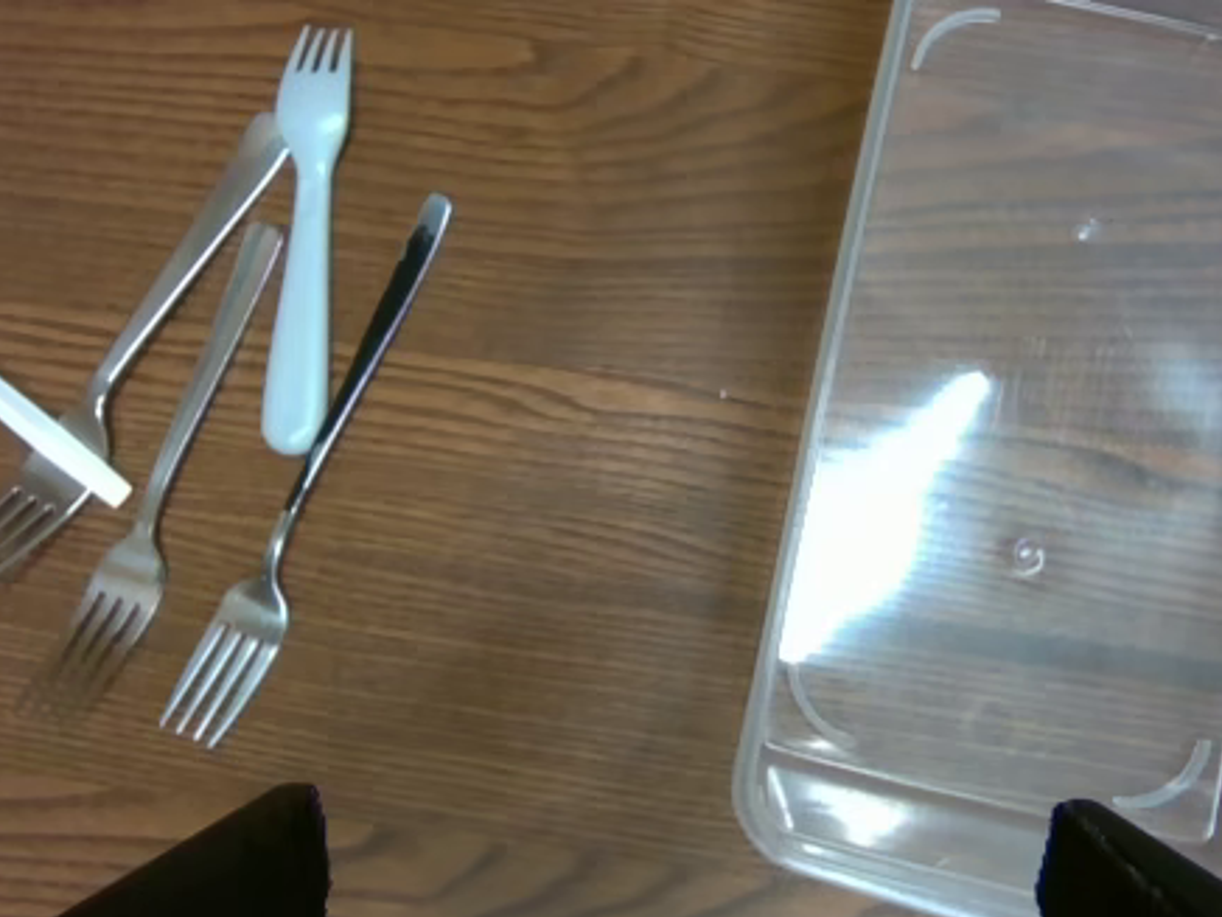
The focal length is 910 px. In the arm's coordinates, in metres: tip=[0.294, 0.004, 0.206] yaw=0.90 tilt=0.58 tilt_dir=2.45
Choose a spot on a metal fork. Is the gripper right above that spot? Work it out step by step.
Metal fork: pixel (242, 643)
Where the gripper would land: (674, 687)
Offset right in the image ≈ -0.146 m
Offset up in the image ≈ 0.012 m
Image right, in the arm's axes = (cos(yaw), sin(yaw)) = (cos(0.90), sin(0.90)) = (0.622, 0.783)
Image up, in the arm's axes = (-sin(yaw), cos(yaw)) = (-0.783, 0.622)
Move = offset right * image right + offset up * image up = -0.146 * (0.622, 0.783) + 0.012 * (-0.783, 0.622) = (-0.100, -0.107) m
Goal = tip + move = (0.294, 0.004) + (-0.100, -0.107) = (0.194, -0.103) m
Length of the move = sqrt((-0.100)^2 + (-0.107)^2) = 0.146 m
Lined up (within 0.02 m)? 0.146 >= 0.02, so no
